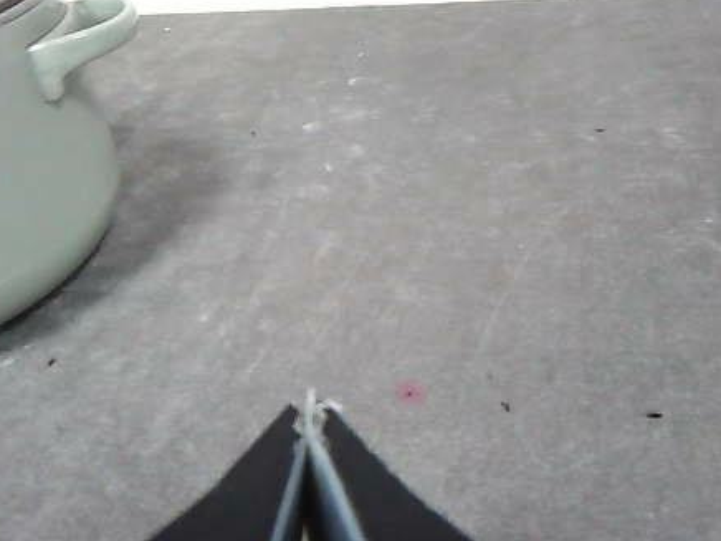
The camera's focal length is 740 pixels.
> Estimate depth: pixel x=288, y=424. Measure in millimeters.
~117 millimeters.
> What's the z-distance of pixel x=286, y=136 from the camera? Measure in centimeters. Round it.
~50 centimeters.
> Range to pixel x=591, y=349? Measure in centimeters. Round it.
~31 centimeters.
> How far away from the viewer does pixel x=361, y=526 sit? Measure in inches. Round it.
~3 inches.
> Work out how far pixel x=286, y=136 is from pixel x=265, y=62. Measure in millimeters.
~148 millimeters.
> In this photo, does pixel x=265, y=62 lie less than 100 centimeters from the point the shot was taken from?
Yes.
